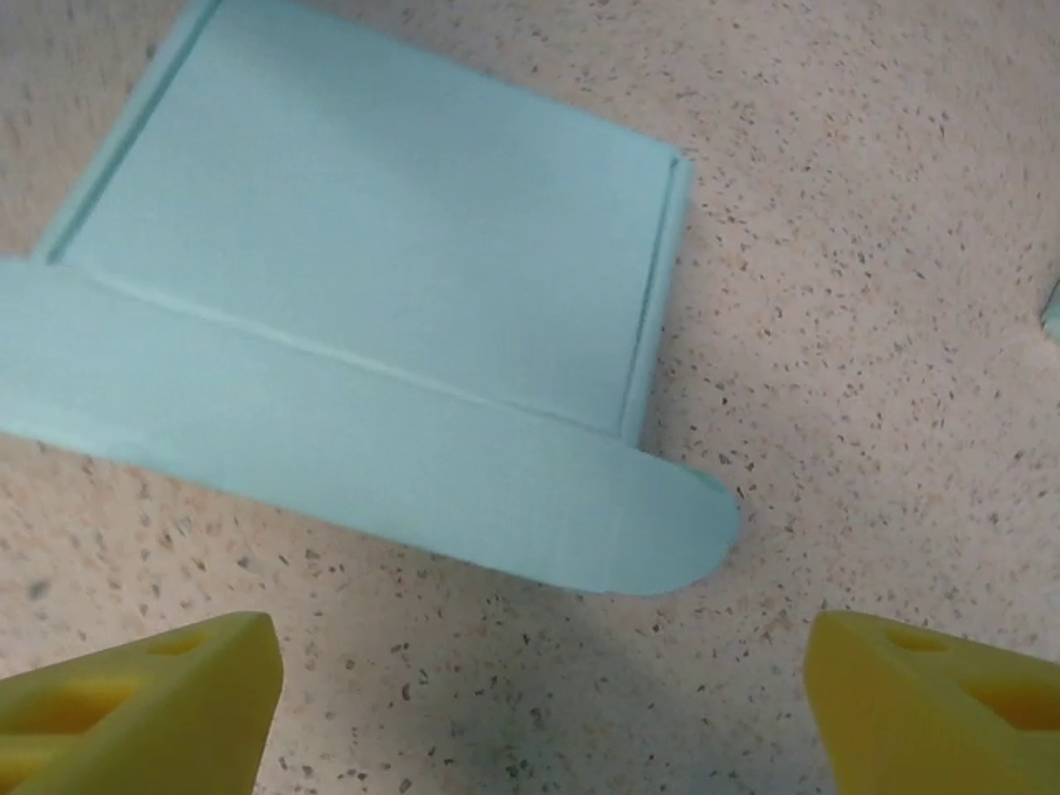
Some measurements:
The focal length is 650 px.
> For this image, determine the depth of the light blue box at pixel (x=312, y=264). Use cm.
16.4 centimeters
